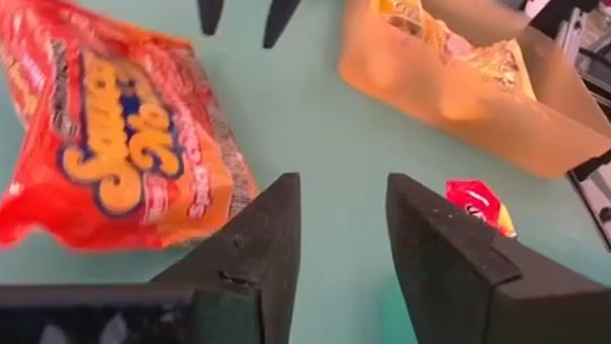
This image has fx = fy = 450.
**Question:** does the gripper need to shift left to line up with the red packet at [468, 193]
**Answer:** no

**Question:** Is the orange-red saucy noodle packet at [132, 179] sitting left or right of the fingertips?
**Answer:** left

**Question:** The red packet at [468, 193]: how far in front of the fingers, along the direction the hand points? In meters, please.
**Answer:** 0.082 m

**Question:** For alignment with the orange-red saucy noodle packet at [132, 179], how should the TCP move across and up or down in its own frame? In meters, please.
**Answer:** 0.076 m left, then 0.027 m down

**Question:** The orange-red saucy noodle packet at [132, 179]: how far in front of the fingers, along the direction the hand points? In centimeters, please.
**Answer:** 5.6 cm

